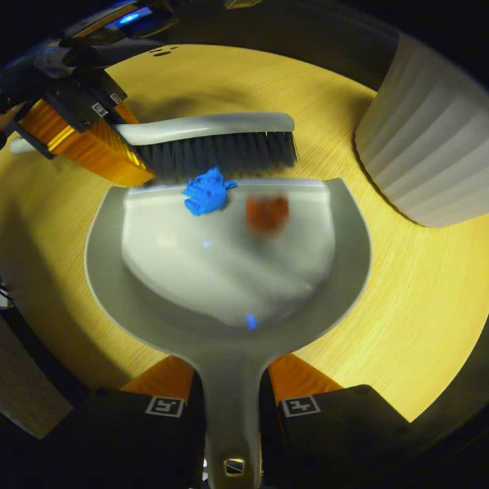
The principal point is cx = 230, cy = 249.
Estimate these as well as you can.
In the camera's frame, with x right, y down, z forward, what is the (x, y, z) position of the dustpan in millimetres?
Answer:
[-1, 20, 174]
